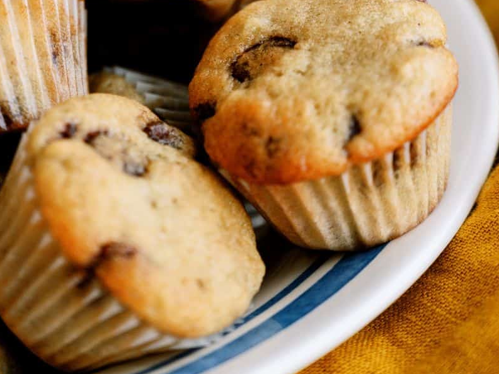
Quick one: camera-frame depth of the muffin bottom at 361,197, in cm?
Somewhere near 29.9cm.
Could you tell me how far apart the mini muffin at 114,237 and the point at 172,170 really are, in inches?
0.8in
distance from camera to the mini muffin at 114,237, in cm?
About 27.8cm.
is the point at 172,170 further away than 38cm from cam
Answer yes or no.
No.
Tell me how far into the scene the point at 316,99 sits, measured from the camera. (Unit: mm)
297mm from the camera.
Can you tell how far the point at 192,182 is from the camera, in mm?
Somewhere near 296mm.
